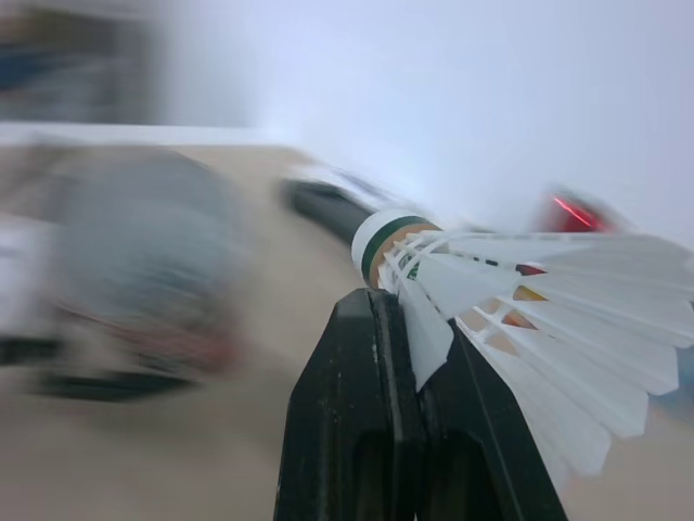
Input: Which one is closer to the lens, the point at x=653, y=380 or the point at x=502, y=384, in this image?
Output: the point at x=502, y=384
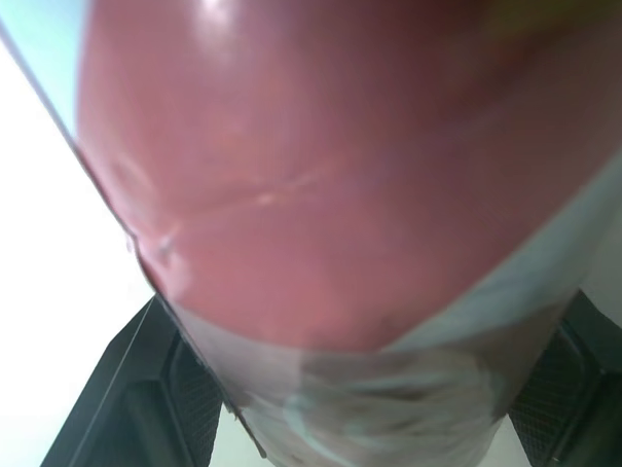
Input: Which one is closer to the lens, the point at x=343, y=150 or the point at x=196, y=418, in this image?
Output: the point at x=343, y=150
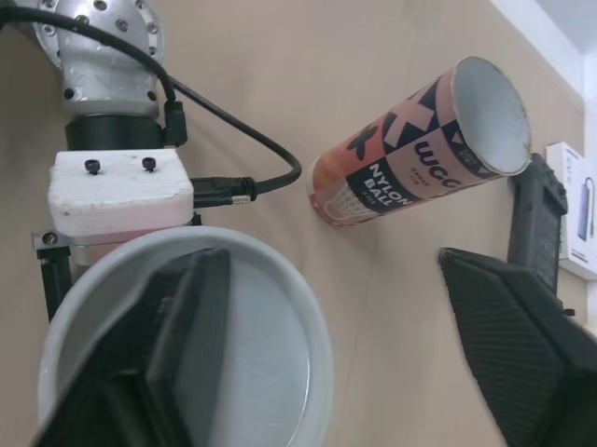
Input: Which one is closer to the lens, the point at x=77, y=75 or the point at x=572, y=32, in this image?
Output: the point at x=77, y=75
